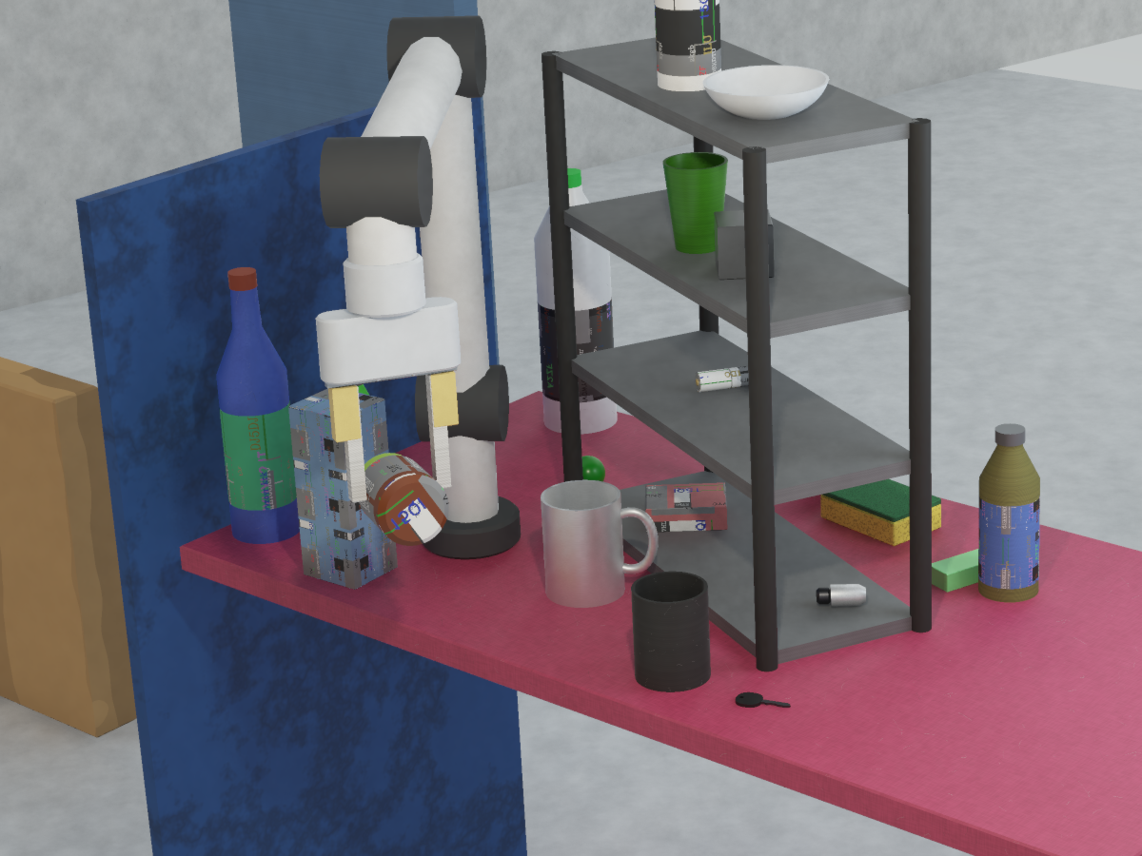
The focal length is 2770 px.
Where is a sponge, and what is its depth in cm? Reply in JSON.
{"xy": [876, 510], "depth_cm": 294.2}
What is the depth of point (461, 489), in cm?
295.0
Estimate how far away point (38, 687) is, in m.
4.338
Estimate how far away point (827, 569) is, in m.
2.854
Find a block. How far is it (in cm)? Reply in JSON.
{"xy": [955, 572], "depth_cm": 282.1}
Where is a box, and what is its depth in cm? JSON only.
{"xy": [324, 496], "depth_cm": 288.2}
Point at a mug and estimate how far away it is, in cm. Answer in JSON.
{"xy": [671, 632], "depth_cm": 261.9}
